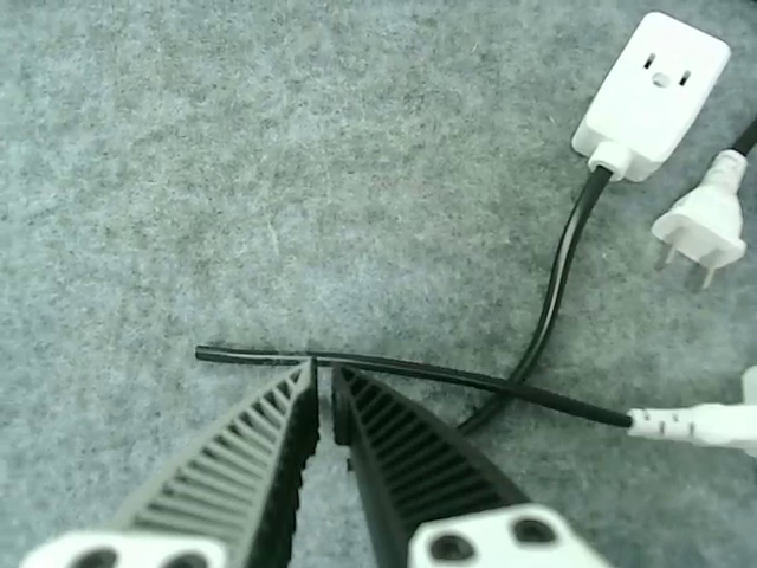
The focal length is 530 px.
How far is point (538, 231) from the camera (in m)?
0.17
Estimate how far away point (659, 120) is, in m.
0.16
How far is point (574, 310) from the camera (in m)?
0.17
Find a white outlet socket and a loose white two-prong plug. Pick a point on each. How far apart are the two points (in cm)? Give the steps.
White outlet socket: pixel (651, 77), depth ≈ 16.8 cm
Loose white two-prong plug: pixel (704, 226), depth ≈ 16.0 cm
Difference across the image ≈ 4.9 cm
Depth difference = 16.8 − 16.0 = 0.8 cm
Distance = √(difference across the image² + depth difference²) = √(4.9² + 0.8²) = 5.0 cm
